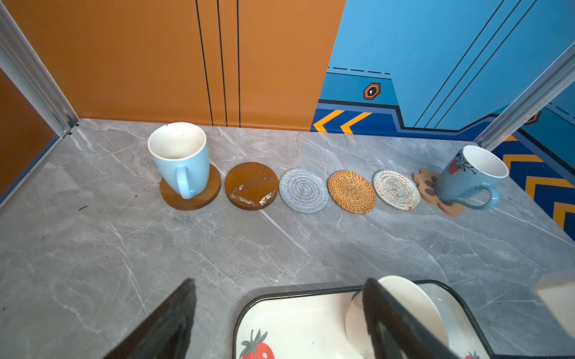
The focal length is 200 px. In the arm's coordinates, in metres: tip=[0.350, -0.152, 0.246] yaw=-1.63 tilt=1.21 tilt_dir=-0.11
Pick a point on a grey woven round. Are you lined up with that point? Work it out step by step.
Grey woven round: pixel (302, 187)
Spot straight below the gripper: (250, 344)
Error right in the picture ~ 0.085 m
Error up in the picture ~ 0.245 m
Picture right, in the arm's axes = (cos(yaw), sin(yaw)) = (cos(-1.63), sin(-1.63)) = (-0.059, -0.998)
Picture up, in the arm's axes = (-sin(yaw), cos(yaw)) = (0.998, -0.059)
Move = error right * picture right + error up * picture up = 0.085 * (-0.059, -0.998) + 0.245 * (0.998, -0.059) = (0.239, -0.099) m
Goal = tip + move = (0.350, -0.152) + (0.239, -0.099) = (0.589, -0.251) m
Distance to move = sqrt(0.239**2 + (-0.099)**2) = 0.259 m
Lined up (within 0.02 m)? 0.259 >= 0.02, so no
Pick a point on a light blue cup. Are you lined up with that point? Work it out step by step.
Light blue cup: pixel (176, 142)
Spot straight below the gripper: (250, 344)
Error right in the picture ~ -0.154 m
Error up in the picture ~ 0.247 m
Picture right, in the arm's axes = (cos(yaw), sin(yaw)) = (cos(-1.63), sin(-1.63)) = (-0.059, -0.998)
Picture up, in the arm's axes = (-sin(yaw), cos(yaw)) = (0.998, -0.059)
Move = error right * picture right + error up * picture up = -0.154 * (-0.059, -0.998) + 0.247 * (0.998, -0.059) = (0.256, 0.139) m
Goal = tip + move = (0.350, -0.152) + (0.256, 0.139) = (0.606, -0.013) m
Distance to move = sqrt(0.256**2 + 0.139**2) = 0.291 m
Lined up (within 0.02 m)? 0.291 >= 0.02, so no
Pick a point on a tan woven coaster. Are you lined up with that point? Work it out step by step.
Tan woven coaster: pixel (352, 192)
Spot straight below the gripper: (250, 344)
Error right in the picture ~ 0.196 m
Error up in the picture ~ 0.245 m
Picture right, in the arm's axes = (cos(yaw), sin(yaw)) = (cos(-1.63), sin(-1.63)) = (-0.059, -0.998)
Picture up, in the arm's axes = (-sin(yaw), cos(yaw)) = (0.998, -0.059)
Move = error right * picture right + error up * picture up = 0.196 * (-0.059, -0.998) + 0.245 * (0.998, -0.059) = (0.233, -0.210) m
Goal = tip + move = (0.350, -0.152) + (0.233, -0.210) = (0.583, -0.362) m
Distance to move = sqrt(0.233**2 + (-0.210)**2) = 0.314 m
Lined up (within 0.02 m)? 0.314 >= 0.02, so no
